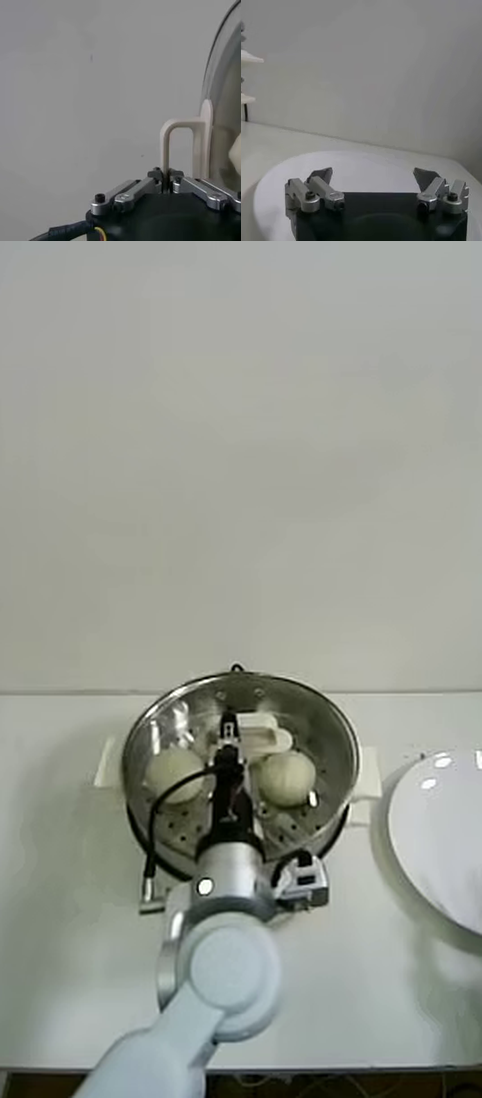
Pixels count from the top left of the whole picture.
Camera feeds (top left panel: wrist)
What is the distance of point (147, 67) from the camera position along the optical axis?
0.502 meters

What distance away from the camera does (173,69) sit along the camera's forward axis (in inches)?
19.37

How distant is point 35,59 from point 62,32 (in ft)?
0.298

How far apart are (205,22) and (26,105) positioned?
0.467 m

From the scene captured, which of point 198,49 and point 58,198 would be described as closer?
point 198,49

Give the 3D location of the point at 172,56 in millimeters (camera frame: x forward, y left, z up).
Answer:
(488, -122, 148)

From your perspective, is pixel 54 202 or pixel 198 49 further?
pixel 54 202

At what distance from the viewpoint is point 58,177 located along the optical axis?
0.573 m

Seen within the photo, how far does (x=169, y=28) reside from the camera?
0.481 meters

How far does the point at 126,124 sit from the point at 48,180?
0.250 metres

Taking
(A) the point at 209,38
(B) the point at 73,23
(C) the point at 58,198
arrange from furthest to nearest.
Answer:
(C) the point at 58,198 → (B) the point at 73,23 → (A) the point at 209,38

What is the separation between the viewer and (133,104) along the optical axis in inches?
20.43

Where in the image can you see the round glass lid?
[237,78]

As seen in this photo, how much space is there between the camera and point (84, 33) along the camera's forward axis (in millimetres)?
520

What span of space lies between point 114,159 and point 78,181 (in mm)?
108

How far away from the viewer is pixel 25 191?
0.593 metres

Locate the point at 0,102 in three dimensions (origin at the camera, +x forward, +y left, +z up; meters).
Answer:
(0.573, 0.289, 0.044)

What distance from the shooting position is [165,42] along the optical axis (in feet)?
1.599
